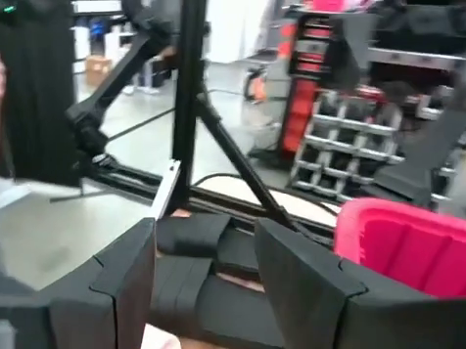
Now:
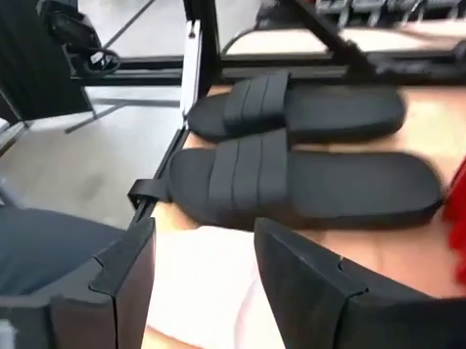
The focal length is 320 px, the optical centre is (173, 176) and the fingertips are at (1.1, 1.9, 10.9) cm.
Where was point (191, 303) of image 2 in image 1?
out of view
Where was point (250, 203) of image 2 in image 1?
[168, 307]
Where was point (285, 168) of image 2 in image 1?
[199, 288]
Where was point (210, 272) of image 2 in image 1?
out of view
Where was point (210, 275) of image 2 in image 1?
out of view
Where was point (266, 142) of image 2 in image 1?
[195, 265]
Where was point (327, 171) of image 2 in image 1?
[233, 300]
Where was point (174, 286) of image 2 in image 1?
out of view
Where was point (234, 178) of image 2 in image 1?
[164, 285]
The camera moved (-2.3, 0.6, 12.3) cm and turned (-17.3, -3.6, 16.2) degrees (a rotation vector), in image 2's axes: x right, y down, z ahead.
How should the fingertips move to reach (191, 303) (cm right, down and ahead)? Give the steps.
In image 1: out of view, so can't triangulate
Depth by eye ≈ 24.6 cm
Right of the camera = (x - centre x) * depth / focal length = (191 - 173) * 24.6 / 320 = 1.4 cm
Down from the camera = (y - centre y) * depth / focal length = (303 - 176) * 24.6 / 320 = 9.8 cm
From the fingertips = (right, down, depth) - fingertips = (1.4, 9.8, 24.6) - (1.1, 1.9, 10.9) = (0.3, 7.9, 13.7) cm
Between the fingers? no
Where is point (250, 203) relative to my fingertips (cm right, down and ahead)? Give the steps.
In image 1: (168, 307)
Lens distortion: small
With the camera's turn undone = (168, 307) rotated by (17.3, 3.6, -16.2) degrees = (209, 199)
Disparity in x = 209 - 250 = -41 px
Pixels from centre = 209 - 173 = 36 px
Depth = (focal length * move right - pixels from centre * move ahead) / disparity = (320 * (-2.3) - 36 * 12.3) / (-41) = (-736 - 442.8) / (-41) = -1178.8 / (-41) = 28.8 cm
Right of the camera = (x - centre x) * depth / focal length = (250 - 173) * 28.8 / 320 = 6.9 cm
Down from the camera = (y - centre y) * depth / focal length = (203 - 176) * 28.8 / 320 = 2.4 cm
From the fingertips = (right, down, depth) - fingertips = (6.9, 2.4, 28.8) - (1.1, 1.9, 10.9) = (5.8, 0.5, 17.9) cm
Between the fingers? no
